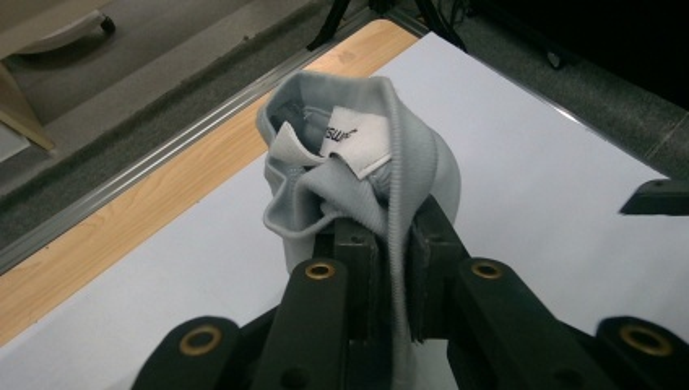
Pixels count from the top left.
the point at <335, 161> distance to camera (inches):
3.8
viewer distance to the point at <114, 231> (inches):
17.1
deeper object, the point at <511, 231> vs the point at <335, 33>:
point at <335, 33>
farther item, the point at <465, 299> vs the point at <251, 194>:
point at <251, 194>
